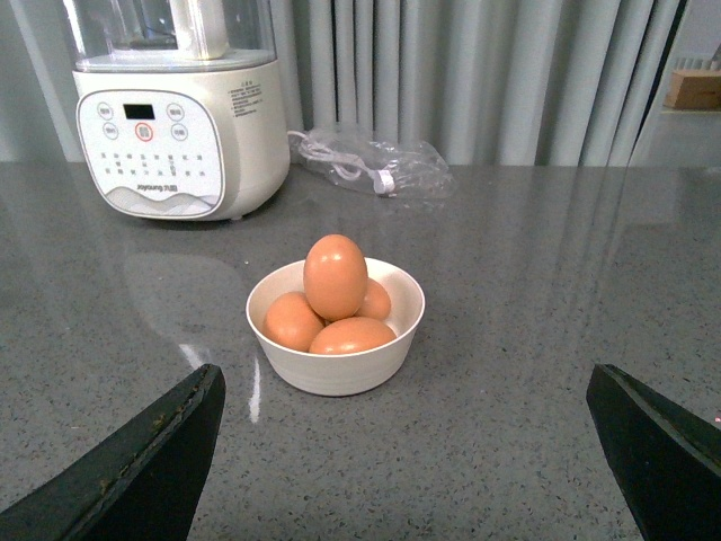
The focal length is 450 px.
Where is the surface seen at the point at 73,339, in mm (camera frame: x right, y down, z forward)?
(-221, 49, 341)

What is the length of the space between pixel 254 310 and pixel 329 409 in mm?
83

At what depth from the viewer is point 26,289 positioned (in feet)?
1.34

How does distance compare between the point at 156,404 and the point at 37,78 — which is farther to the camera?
the point at 37,78

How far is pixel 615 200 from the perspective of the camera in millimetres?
594

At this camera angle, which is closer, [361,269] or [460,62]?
[361,269]

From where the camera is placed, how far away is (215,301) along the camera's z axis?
0.39 m

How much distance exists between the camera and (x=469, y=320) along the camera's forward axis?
1.183 ft

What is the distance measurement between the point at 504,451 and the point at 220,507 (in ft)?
0.51

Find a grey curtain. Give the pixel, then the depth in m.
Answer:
(507, 68), 0.674 m

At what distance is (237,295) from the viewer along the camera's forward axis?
0.39 metres

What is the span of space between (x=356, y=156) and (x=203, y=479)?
587 millimetres

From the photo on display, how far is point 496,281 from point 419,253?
86 mm

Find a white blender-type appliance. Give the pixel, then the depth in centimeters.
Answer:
(175,135), 44.2 centimeters

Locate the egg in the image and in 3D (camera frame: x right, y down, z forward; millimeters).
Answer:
(335, 274), at (-17, -1, 287)

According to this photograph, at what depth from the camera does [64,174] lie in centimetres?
70.5

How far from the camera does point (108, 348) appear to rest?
1.087 feet

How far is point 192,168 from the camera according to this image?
0.46 m

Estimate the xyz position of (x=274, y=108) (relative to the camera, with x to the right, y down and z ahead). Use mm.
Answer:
(-101, -195, 519)

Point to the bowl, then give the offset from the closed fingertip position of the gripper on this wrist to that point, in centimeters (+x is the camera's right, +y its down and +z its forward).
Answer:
(336, 365), offset (-2.3, 3.0, 16.2)

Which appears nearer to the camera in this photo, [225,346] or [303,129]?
[225,346]

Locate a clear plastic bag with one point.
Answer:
(366, 163)
